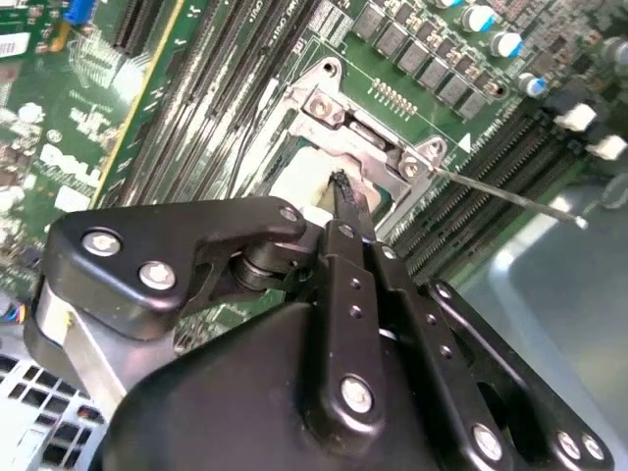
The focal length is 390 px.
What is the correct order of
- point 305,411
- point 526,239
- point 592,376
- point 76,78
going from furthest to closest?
point 526,239 > point 76,78 > point 592,376 > point 305,411

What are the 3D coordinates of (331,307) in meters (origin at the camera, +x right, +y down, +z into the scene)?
(0.004, 0.016, 0.083)

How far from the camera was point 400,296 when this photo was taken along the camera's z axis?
0.104m

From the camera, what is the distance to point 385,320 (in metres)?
0.106

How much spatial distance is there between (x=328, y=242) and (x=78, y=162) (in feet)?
0.421

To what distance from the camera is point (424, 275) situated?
0.202m

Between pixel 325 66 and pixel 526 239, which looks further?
pixel 526 239

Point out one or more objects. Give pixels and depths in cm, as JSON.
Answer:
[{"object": "pale cpu", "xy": [296, 183], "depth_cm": 16.9}]

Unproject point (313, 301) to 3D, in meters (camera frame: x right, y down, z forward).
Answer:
(0.000, 0.018, 0.100)

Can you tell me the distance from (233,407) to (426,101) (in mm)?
140

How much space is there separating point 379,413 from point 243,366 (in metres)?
0.024

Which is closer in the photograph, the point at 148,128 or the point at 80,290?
the point at 80,290

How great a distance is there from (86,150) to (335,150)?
0.109 meters

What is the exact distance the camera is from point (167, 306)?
0.069 m

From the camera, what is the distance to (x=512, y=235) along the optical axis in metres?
0.192

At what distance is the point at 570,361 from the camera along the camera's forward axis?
0.142m

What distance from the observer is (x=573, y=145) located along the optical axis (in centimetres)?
15.4

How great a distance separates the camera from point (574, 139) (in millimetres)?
153
